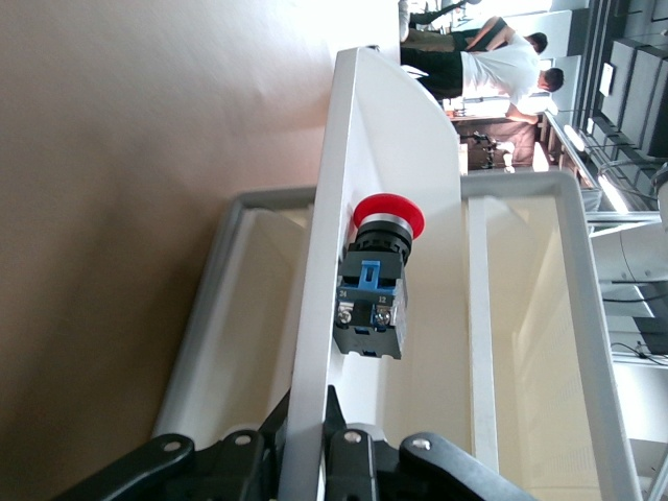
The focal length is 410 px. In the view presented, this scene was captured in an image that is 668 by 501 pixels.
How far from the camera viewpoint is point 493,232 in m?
0.335

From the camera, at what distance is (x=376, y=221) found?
19.6 centimetres

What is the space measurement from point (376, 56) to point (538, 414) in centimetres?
35.3

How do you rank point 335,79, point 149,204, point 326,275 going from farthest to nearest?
point 149,204 → point 335,79 → point 326,275

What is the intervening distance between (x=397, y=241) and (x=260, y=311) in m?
0.220

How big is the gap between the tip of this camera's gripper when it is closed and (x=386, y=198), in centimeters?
10.4

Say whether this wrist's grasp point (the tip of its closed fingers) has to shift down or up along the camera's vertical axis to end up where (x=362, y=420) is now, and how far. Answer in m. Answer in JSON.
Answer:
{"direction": "down", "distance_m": 0.029}

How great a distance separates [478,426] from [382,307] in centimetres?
12.3

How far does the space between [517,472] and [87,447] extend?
1.343 feet

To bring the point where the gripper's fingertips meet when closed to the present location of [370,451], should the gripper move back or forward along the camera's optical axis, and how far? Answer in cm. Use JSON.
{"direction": "back", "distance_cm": 5.5}

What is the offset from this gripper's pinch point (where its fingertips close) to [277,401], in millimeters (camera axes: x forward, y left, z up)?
(107, 30, -36)

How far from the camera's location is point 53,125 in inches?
8.48

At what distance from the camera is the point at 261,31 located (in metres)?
0.431

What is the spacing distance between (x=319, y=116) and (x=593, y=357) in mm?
489

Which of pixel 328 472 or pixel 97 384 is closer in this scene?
pixel 328 472

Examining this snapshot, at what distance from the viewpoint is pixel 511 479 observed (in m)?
0.428

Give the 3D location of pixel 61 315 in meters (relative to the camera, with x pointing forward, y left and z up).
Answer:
(0.221, 0.152, -0.033)

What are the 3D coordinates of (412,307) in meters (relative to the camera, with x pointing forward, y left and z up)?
(0.296, -0.055, -0.038)

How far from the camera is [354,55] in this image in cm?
21.5

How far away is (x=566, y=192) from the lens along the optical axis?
0.961 ft

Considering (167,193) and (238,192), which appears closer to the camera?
(167,193)

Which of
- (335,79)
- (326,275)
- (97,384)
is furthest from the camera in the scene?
(97,384)

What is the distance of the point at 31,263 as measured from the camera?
20.5 centimetres

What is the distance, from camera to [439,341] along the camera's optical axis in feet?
0.931

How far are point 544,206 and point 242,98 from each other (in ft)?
0.956

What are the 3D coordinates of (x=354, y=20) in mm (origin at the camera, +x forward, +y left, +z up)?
(795, -34, 465)

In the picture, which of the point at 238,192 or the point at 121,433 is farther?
the point at 238,192
